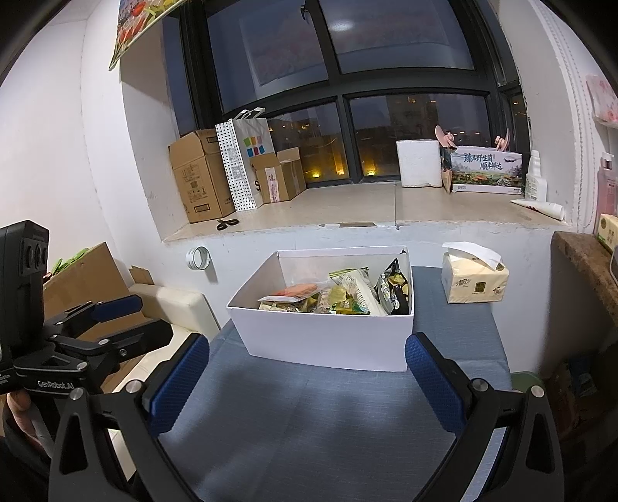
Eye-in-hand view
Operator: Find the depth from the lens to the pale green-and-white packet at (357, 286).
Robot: 0.405 meters
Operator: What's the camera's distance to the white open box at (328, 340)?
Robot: 0.328 meters
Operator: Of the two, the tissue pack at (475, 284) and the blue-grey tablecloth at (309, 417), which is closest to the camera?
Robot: The blue-grey tablecloth
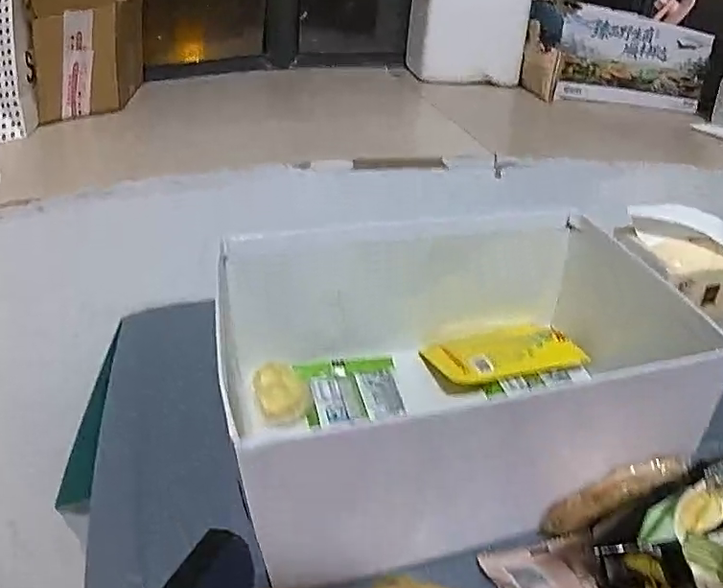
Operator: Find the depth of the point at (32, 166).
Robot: 0.569 meters
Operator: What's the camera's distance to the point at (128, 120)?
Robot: 0.698 meters
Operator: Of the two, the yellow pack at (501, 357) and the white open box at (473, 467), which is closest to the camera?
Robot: The white open box
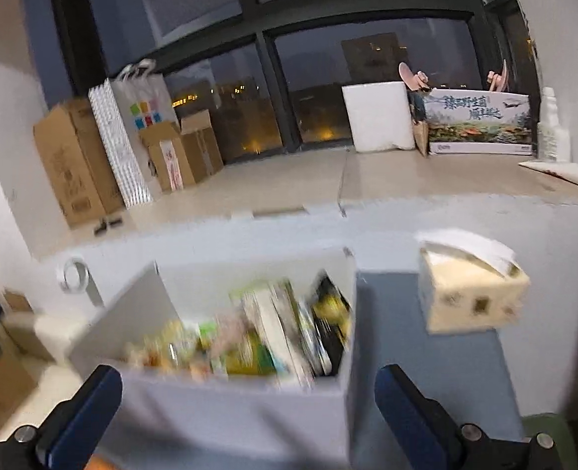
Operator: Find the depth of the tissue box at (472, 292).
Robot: 0.303 meters
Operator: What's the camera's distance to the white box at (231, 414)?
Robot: 0.203 meters
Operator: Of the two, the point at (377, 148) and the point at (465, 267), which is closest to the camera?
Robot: The point at (465, 267)
